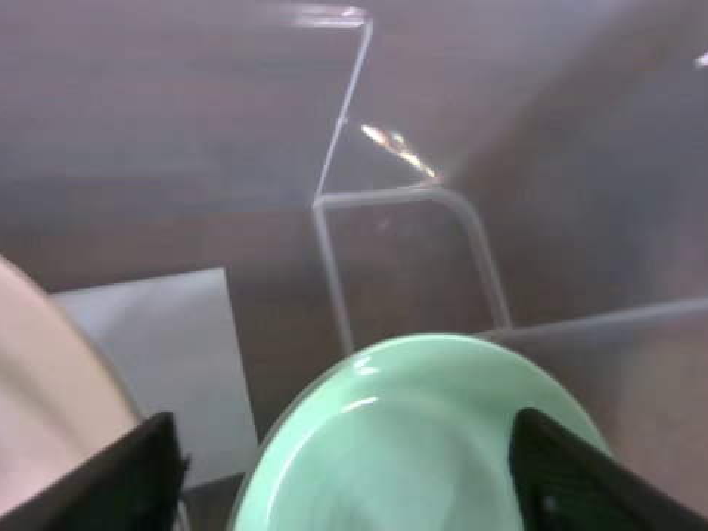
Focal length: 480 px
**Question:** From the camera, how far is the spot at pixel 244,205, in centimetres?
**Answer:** 19.3 centimetres

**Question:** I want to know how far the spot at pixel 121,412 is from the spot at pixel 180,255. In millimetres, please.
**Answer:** 88 millimetres

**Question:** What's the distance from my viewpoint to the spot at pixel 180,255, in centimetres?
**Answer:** 17.9 centimetres

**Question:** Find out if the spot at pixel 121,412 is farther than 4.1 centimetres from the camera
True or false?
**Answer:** true

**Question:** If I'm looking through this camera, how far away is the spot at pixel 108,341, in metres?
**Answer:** 0.162 metres

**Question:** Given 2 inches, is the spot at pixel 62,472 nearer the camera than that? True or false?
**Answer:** false

